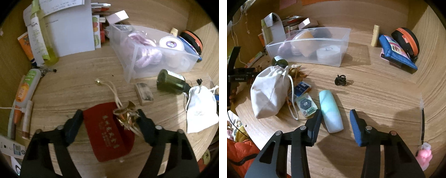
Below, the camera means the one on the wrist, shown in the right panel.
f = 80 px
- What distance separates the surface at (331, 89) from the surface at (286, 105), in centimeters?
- roughly 9.1 cm
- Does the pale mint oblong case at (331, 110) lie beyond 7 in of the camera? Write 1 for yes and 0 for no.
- 0
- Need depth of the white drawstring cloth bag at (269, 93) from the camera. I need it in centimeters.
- About 10.0 cm from the camera.
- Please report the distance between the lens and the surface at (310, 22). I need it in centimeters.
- Somewhere near 26.9 cm.
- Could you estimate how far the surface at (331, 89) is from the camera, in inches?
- Looks like 6.3 in.
